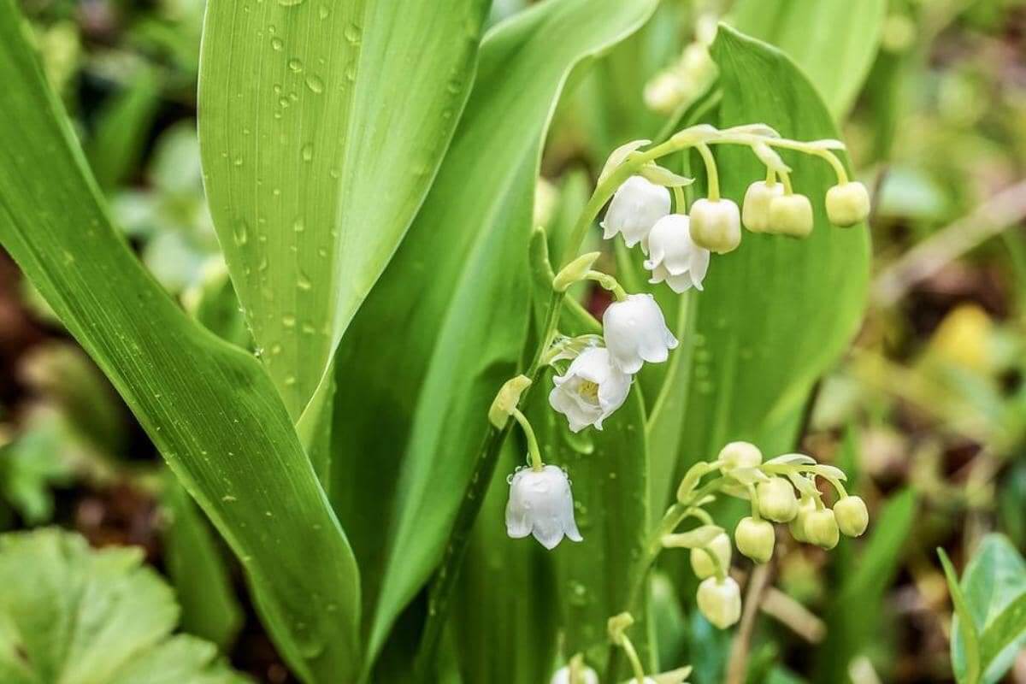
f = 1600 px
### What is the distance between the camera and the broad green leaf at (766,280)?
0.20 metres

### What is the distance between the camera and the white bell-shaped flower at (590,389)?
0.15 metres

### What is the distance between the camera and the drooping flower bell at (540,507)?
0.15 metres

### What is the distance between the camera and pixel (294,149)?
0.16 metres

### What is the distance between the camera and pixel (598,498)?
0.17 metres

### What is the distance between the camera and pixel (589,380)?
0.15 metres

